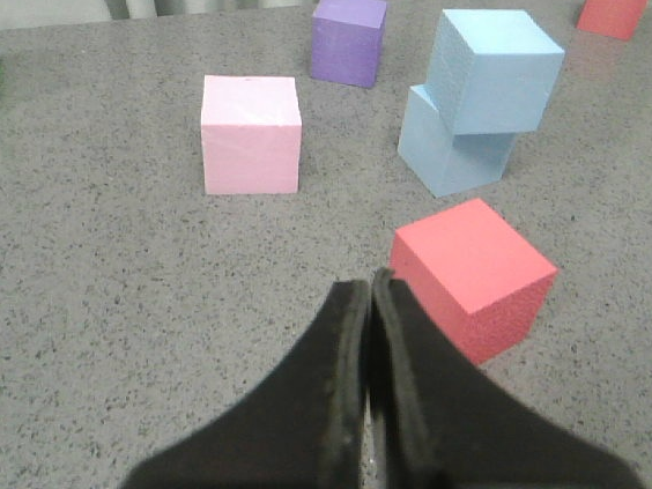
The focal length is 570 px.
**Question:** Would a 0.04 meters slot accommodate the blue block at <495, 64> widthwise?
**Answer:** No

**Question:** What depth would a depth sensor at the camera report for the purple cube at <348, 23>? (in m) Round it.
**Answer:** 0.48 meters

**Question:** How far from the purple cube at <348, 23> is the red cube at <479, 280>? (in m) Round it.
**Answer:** 0.29 meters

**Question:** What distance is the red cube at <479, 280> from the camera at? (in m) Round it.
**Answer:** 0.28 meters

